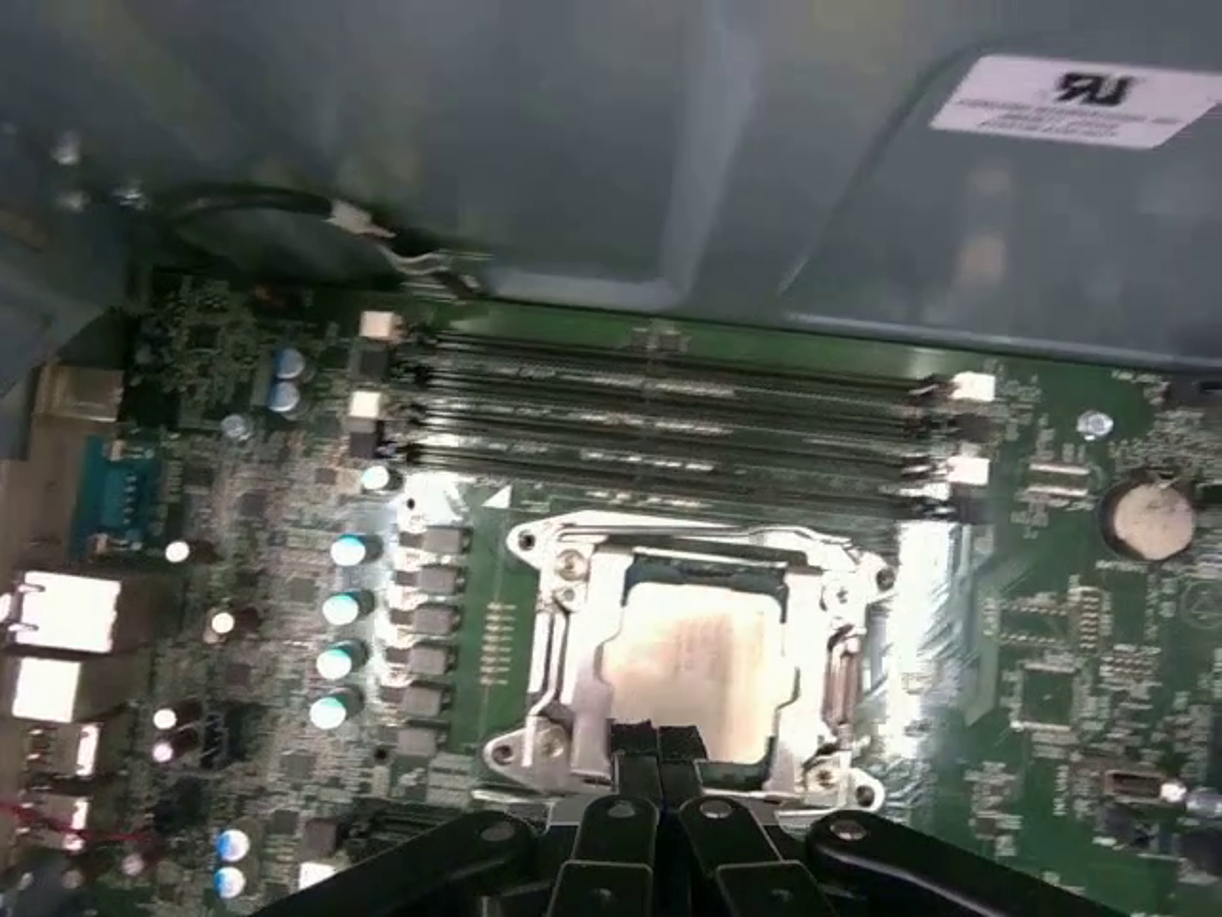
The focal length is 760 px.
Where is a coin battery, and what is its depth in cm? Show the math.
Position in the image: (1150, 512)
Edges: (1104, 521), (1196, 521)
Size in pixels = 1196 - 1104 = 92 px
Actual size ~ 2.3 cm
Distance from the camera = focal length * actual size / size in pixels = 760 * 2.3 / 92 = 19.0 cm
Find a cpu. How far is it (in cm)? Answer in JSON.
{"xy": [697, 648], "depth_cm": 19.4}
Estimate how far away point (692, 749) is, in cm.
15.2
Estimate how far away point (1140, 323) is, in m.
0.175
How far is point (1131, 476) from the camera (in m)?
0.200
